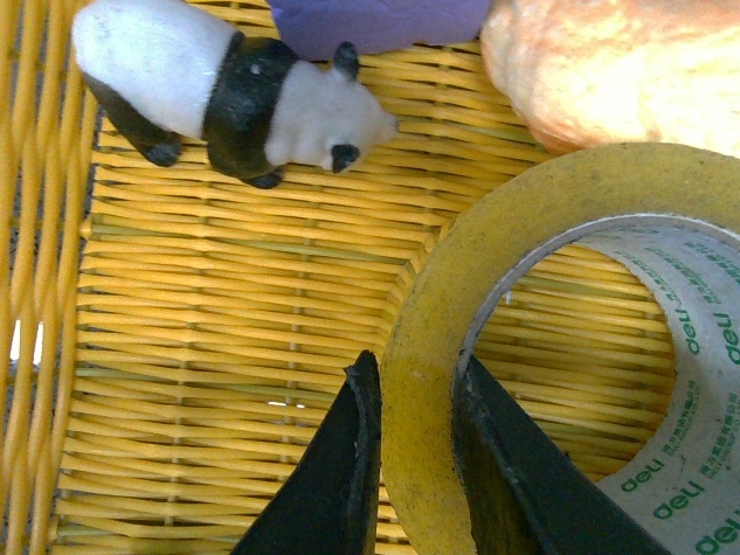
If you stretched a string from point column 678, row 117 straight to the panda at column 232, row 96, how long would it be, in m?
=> 0.097 meters
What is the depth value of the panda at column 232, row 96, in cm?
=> 10.4 centimeters
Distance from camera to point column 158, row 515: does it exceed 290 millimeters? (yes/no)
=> No
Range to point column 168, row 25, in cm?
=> 10.2 centimeters
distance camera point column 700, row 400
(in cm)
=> 13.4 centimeters
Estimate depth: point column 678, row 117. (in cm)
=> 10.0 centimeters
